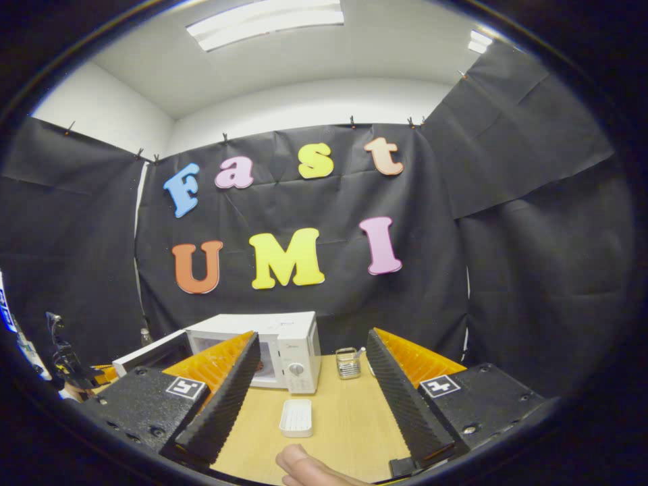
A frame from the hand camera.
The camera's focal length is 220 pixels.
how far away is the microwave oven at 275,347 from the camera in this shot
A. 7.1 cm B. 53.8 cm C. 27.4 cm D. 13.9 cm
B
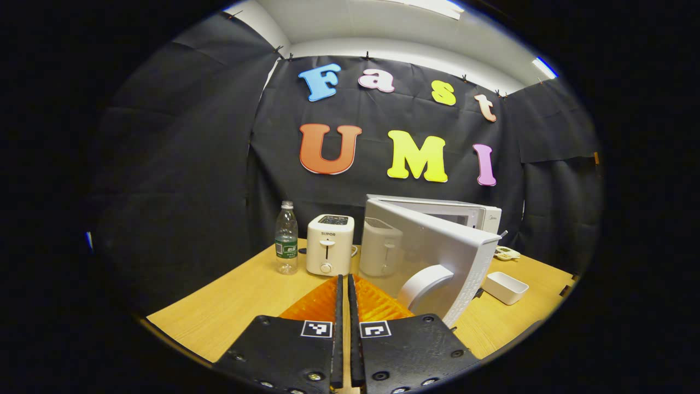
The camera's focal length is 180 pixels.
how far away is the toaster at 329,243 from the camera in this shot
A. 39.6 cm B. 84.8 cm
A
